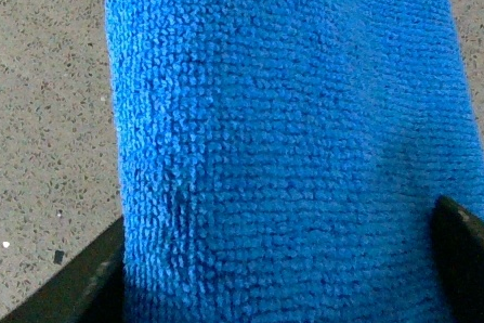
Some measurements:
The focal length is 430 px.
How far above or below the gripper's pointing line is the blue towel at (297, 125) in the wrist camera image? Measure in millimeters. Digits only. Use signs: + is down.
-29
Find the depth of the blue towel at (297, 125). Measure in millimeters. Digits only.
80
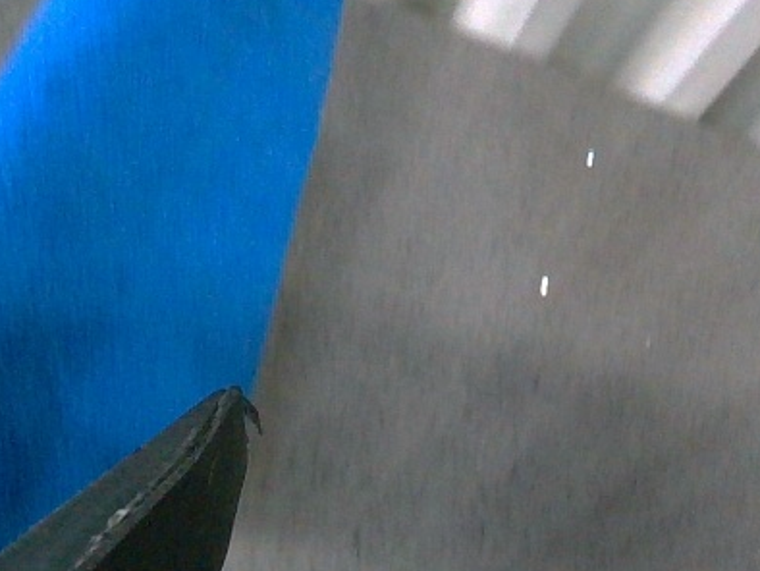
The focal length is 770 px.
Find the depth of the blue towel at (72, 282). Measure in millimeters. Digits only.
210
